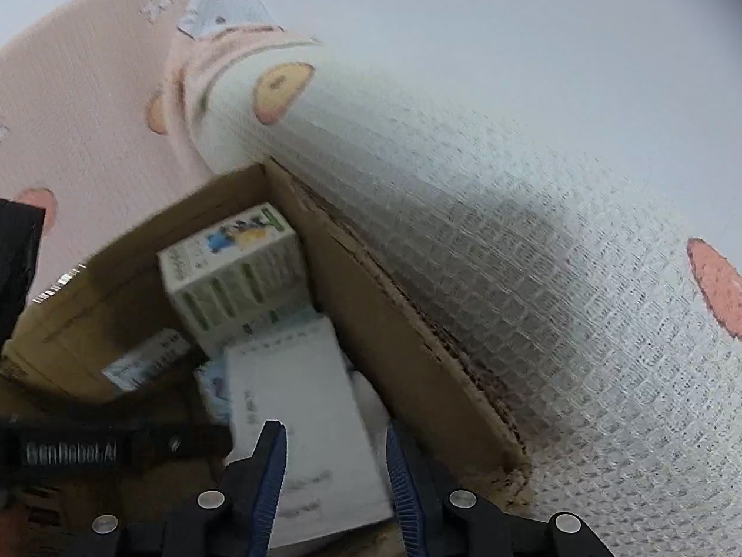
What width must the gripper clear to close on the carton in centimeters? Number only. Answer: 8.5
i need the depth for the carton
Answer in centimeters. Number only. Answer: 21.4
